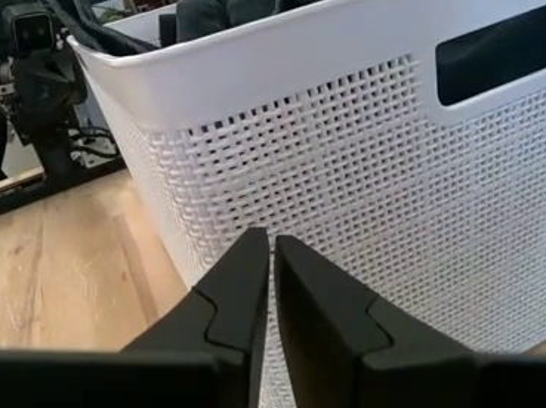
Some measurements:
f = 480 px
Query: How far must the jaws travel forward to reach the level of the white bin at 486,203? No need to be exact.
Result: 10cm or so.
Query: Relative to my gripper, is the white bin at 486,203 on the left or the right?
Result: I'd say right.
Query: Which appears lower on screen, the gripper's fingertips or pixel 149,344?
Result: Pixel 149,344 is lower in the shot.
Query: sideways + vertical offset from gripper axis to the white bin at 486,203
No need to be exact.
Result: It's 11cm right and 3cm down.
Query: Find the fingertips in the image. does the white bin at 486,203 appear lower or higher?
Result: The white bin at 486,203 is higher in the image.
